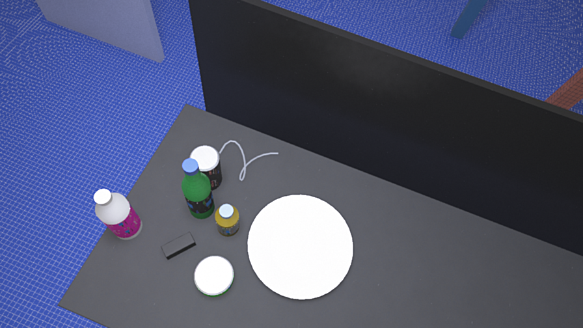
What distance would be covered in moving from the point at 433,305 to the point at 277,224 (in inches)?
16.01

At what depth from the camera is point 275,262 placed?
3.013 feet

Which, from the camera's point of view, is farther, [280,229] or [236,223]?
[280,229]

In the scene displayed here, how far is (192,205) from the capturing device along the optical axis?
0.88 m

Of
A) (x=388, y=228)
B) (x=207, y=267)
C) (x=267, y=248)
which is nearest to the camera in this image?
(x=207, y=267)

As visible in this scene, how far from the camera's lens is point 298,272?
91.4 cm

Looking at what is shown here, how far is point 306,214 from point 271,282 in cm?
18.5

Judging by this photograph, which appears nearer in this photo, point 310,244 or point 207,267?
point 207,267

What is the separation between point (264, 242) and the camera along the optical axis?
3.060 ft

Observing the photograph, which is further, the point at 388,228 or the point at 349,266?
the point at 388,228

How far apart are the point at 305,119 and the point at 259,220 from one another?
34.7 centimetres

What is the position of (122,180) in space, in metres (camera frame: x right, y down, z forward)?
(-0.764, 0.075, 1.784)

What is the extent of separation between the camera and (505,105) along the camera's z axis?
829mm

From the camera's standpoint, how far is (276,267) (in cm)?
91.2

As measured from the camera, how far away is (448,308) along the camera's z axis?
91.5 centimetres

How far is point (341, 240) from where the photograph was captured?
94.9 centimetres

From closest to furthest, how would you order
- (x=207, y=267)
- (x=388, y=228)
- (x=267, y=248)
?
(x=207, y=267) < (x=267, y=248) < (x=388, y=228)

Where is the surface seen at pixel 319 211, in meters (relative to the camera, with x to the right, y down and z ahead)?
(0.068, 0.118, 0.977)

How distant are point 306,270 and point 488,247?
47.0cm

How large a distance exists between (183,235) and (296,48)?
50.2 centimetres

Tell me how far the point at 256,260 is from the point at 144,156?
115.2cm

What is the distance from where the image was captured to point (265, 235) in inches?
37.01

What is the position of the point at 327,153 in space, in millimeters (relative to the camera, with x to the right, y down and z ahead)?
(114, -32, 1254)
